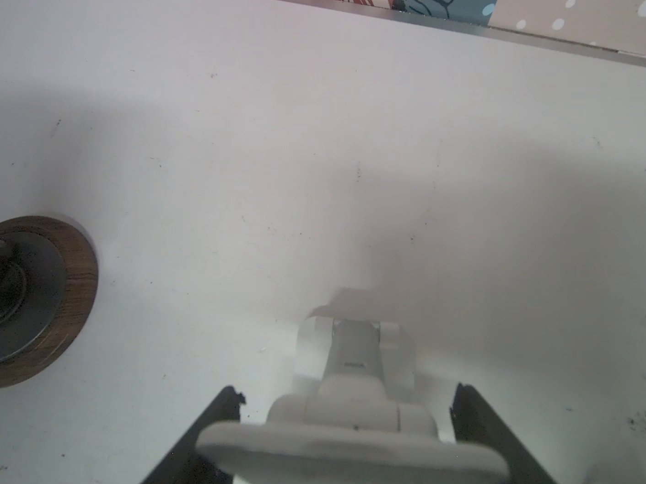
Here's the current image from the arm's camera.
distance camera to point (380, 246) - 19.6 centimetres
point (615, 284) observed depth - 17.7 centimetres
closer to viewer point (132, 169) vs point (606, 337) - point (606, 337)
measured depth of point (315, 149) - 21.8 centimetres
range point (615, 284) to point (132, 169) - 32.5 centimetres
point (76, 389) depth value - 18.9 centimetres
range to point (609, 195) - 19.2 centimetres
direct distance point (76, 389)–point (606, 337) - 30.7 centimetres
